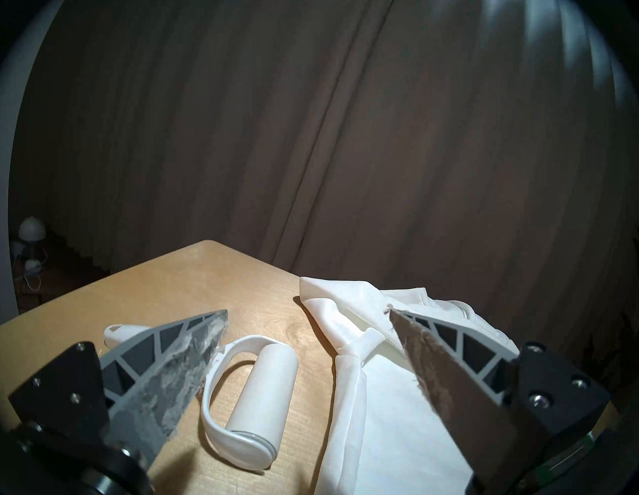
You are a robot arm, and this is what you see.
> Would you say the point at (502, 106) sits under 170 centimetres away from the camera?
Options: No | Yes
Yes
